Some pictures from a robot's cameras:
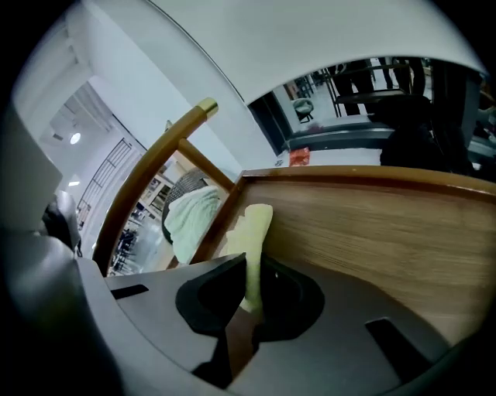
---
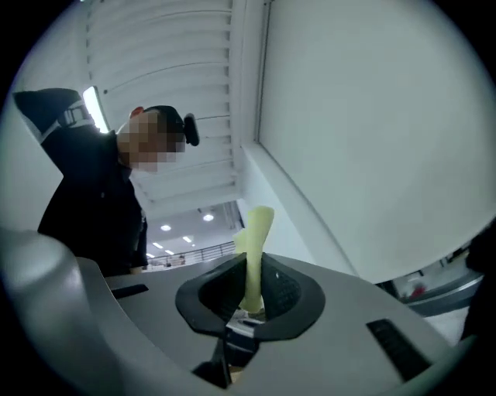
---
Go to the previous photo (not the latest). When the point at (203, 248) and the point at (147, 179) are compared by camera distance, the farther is the point at (203, 248).
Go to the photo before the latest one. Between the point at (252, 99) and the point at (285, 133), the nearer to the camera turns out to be the point at (252, 99).
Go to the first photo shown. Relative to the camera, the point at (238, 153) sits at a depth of 0.517 m.
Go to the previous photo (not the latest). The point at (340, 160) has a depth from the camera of 0.430 m.
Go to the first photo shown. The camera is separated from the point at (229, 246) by 0.125 m.
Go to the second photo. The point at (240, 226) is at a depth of 6.615 m.
